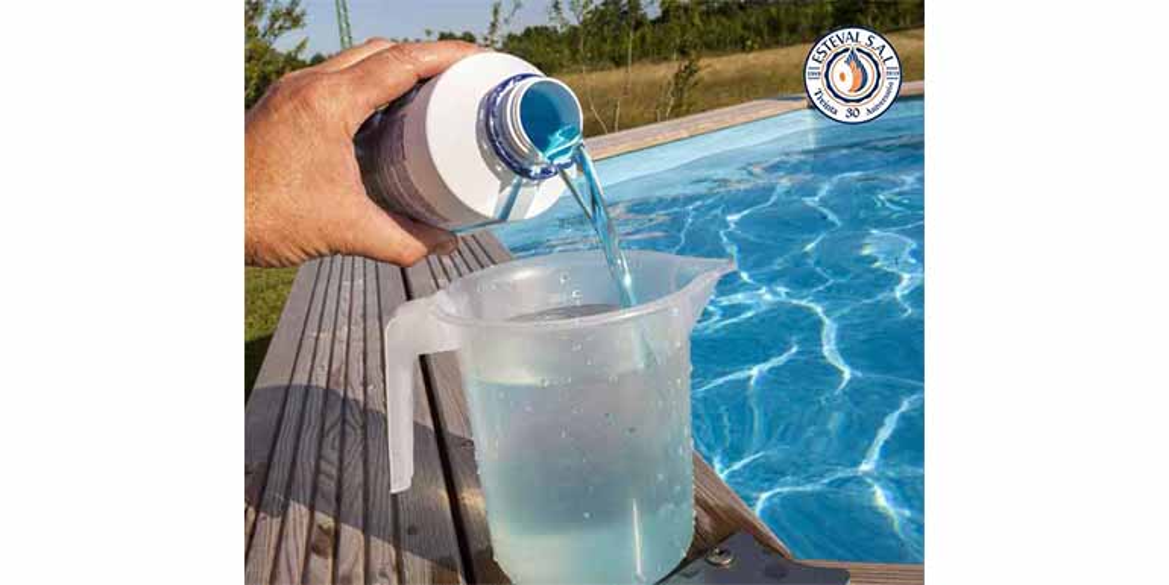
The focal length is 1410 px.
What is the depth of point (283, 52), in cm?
127.9
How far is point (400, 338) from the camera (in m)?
0.884
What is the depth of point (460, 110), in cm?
92.9
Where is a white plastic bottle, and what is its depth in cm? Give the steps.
Pixel: (469, 145)
Opposite edges: (363, 181), (579, 108)
Size in pixels = sqrt((579 - 363)**2 + (181 - 108)**2) = 228 px
Real size ~ 15.0 cm
Distance from the camera = focal length * real size / size in pixels = 1410 * 15.0 / 228 = 92.8 cm
